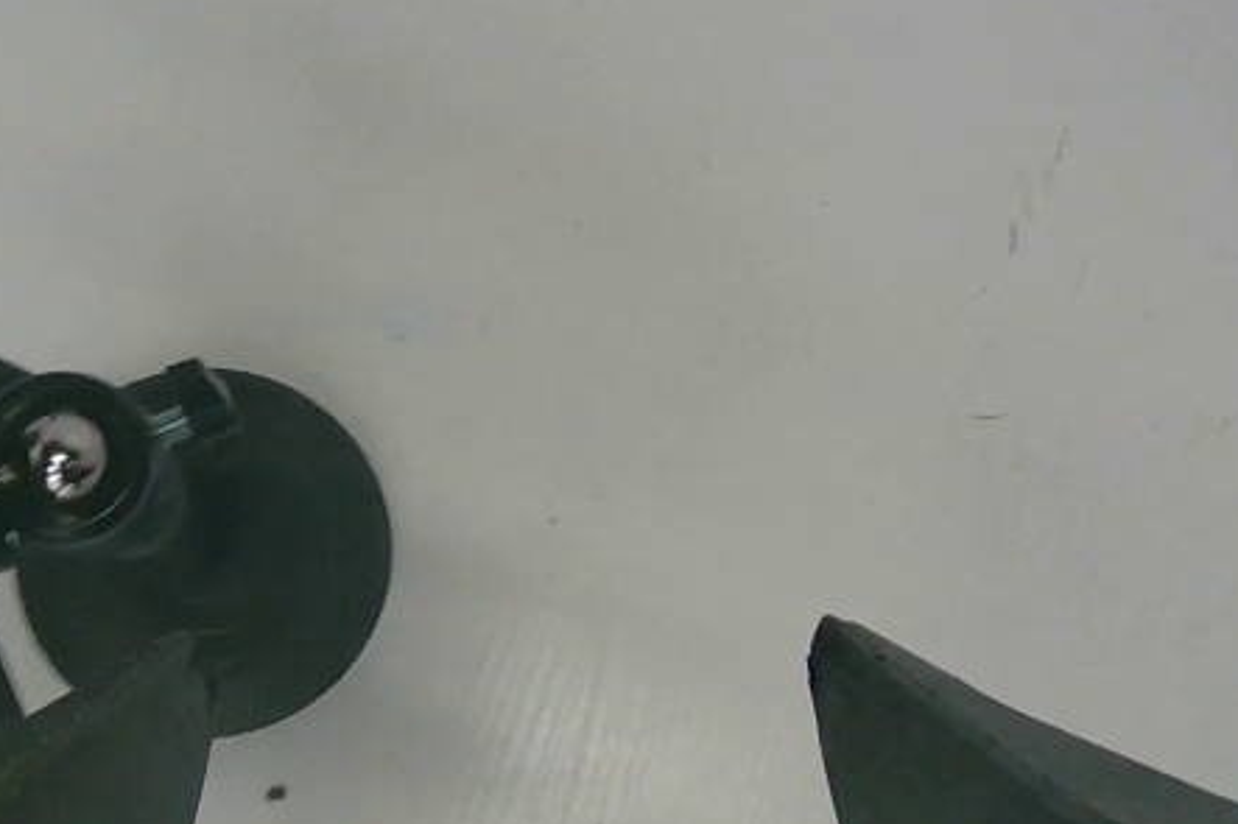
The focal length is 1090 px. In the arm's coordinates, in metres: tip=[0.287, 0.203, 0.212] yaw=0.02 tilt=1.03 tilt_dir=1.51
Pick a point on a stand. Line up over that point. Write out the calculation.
Stand: pixel (85, 493)
Where the gripper would land: (430, 665)
Offset right in the picture ≈ -0.064 m
Offset up in the picture ≈ 0.024 m
Picture right, in the arm's axes = (cos(yaw), sin(yaw)) = (cos(0.02), sin(0.02)) = (1.000, 0.020)
Picture up, in the arm's axes = (-sin(yaw), cos(yaw)) = (-0.020, 1.000)
Move = offset right * picture right + offset up * picture up = -0.064 * (1.000, 0.020) + 0.024 * (-0.020, 1.000) = (-0.064, 0.023) m
New position = tip + move = (0.287, 0.203) + (-0.064, 0.023) = (0.223, 0.226) m
Length of the move = sqrt((-0.064)^2 + 0.023^2) = 0.068 m
Lined up already (within 0.02 m)? 0.068 >= 0.02, so no
